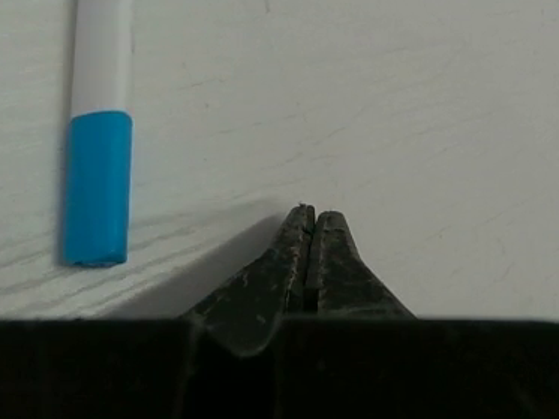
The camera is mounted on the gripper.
A grasp on the bright blue cap located at column 99, row 136 requires a jaw opening of about 1.2 centimeters.
The bright blue cap located at column 99, row 136 sits 12.2 centimeters from the camera.
In real life, the bright blue cap located at column 99, row 136 is about 3.2 centimeters long.
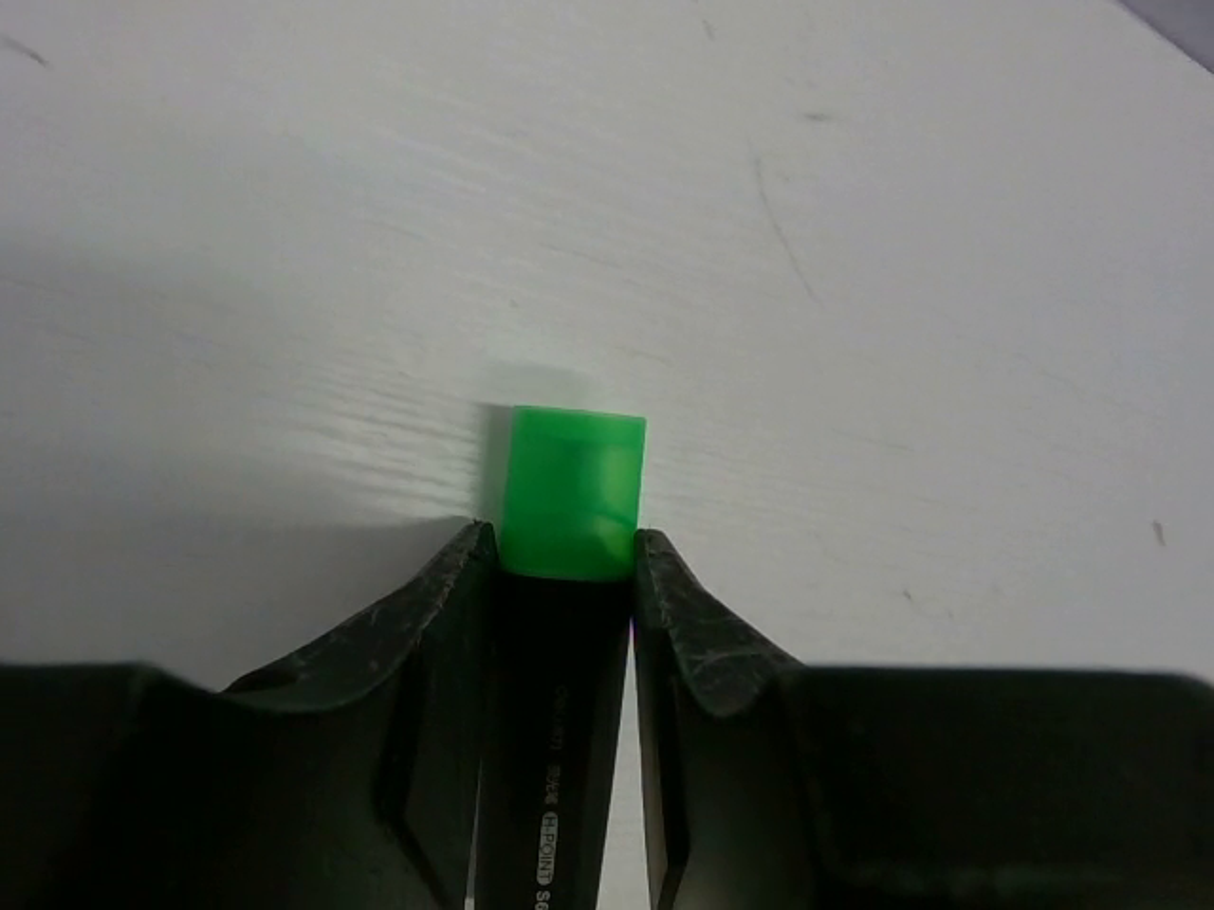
A grasp on the green cap located at column 571, row 510 requires a jaw opening of about 2.5 centimeters.
The green cap located at column 571, row 510 sits 14.0 centimeters from the camera.
